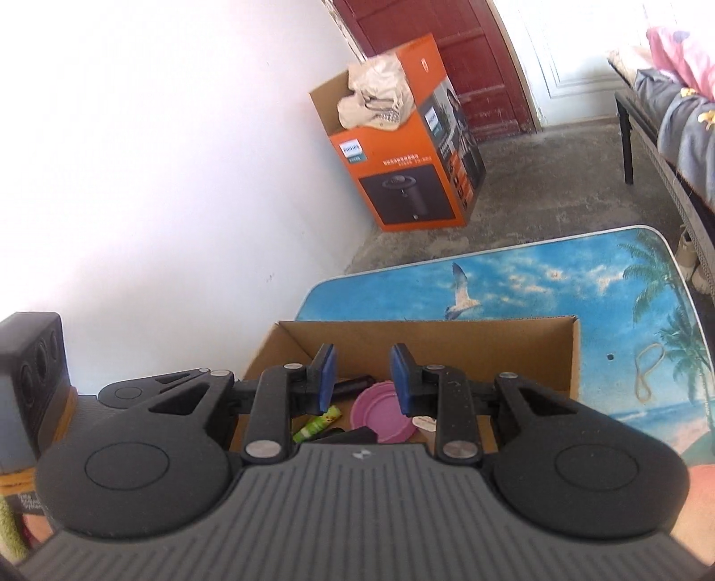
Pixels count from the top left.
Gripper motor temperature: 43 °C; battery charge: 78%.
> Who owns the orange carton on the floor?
The photo can't show who owns the carton.
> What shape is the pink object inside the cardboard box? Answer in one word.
Round
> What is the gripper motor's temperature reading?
43 °C
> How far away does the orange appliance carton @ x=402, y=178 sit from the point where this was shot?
130.8 centimeters
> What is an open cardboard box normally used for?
It is normally used for storing or carrying things.
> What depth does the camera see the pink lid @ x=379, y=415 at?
34.4 centimeters
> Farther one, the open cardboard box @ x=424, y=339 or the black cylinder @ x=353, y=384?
the black cylinder
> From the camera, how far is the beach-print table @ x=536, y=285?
37.6 centimeters
